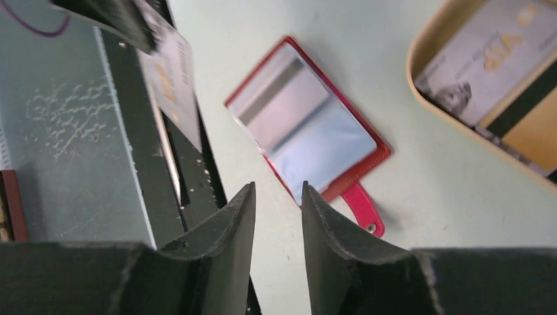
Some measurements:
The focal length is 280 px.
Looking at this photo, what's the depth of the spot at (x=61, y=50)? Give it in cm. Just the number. 46.6
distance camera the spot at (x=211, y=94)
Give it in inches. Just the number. 13.4
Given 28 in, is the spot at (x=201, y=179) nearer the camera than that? Yes
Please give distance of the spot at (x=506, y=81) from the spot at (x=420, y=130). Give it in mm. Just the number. 68
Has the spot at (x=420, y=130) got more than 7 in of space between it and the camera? Yes
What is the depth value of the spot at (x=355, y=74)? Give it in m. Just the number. 0.266
